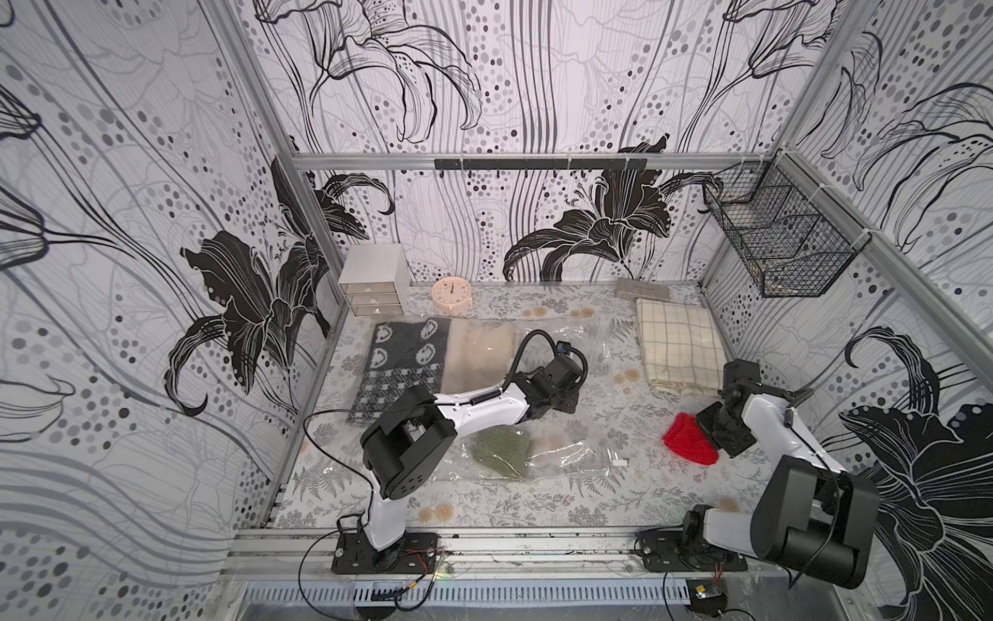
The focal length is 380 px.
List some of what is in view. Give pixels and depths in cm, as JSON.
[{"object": "cream checked folded cloth", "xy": [680, 342], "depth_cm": 102.3}, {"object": "black white patterned scarf", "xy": [404, 356], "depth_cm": 100.7}, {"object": "green knitted cloth", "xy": [505, 450], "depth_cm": 84.1}, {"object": "white cable duct", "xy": [360, 594], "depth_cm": 71.6}, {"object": "peach round alarm clock", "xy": [451, 295], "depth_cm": 117.0}, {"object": "white mini drawer unit", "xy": [375, 279], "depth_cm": 105.7}]
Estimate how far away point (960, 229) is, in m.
0.57
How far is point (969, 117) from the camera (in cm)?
55.9
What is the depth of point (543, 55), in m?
0.78
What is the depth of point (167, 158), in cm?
60.9
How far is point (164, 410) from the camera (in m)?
0.62
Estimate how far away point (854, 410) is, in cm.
74.1
